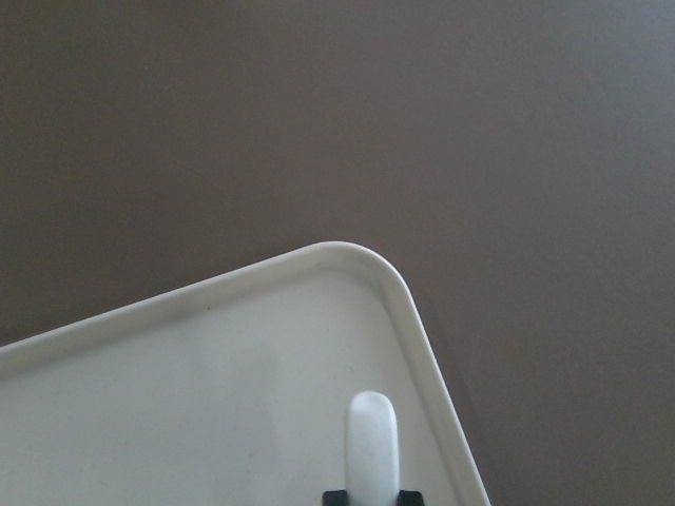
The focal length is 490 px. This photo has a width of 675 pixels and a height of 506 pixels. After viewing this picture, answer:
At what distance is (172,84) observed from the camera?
0.760 ft

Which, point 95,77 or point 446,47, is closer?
point 95,77

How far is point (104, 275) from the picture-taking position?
0.690ft

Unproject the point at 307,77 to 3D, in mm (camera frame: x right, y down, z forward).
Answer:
(-15, -88, 242)

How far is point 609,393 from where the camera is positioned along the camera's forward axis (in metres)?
0.229

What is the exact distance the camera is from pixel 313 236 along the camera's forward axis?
8.90 inches

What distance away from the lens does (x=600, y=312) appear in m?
0.237

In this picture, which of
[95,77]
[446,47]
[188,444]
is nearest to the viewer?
[188,444]

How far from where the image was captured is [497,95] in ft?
0.833

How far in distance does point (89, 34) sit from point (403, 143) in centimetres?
15.8

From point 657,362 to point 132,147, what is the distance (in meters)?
0.268

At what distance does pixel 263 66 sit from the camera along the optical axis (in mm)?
240

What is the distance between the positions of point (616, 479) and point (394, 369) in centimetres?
11.4

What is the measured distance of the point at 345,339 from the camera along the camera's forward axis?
217 mm

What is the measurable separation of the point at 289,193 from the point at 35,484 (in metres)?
0.157

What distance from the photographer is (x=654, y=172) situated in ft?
0.844

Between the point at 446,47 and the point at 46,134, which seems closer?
the point at 46,134

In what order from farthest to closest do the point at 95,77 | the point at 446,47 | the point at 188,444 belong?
the point at 446,47 → the point at 95,77 → the point at 188,444

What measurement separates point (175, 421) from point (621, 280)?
218 mm

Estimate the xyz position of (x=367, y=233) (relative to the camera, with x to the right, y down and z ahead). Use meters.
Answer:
(0.014, -0.011, 0.230)

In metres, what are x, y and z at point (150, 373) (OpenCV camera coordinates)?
(-0.078, 0.049, 0.204)

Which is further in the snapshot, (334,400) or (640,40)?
(640,40)

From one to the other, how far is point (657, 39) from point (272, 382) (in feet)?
0.921
